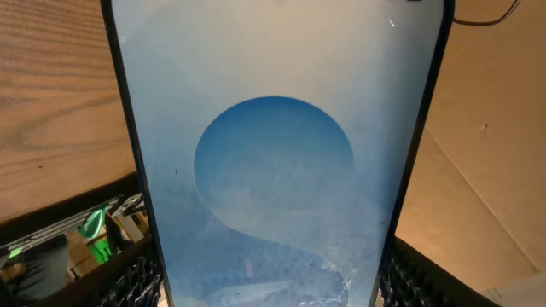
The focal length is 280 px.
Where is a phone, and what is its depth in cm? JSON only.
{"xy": [277, 88], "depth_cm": 6.5}
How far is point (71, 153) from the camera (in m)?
0.24
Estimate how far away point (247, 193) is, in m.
0.08
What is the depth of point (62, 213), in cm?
32.8
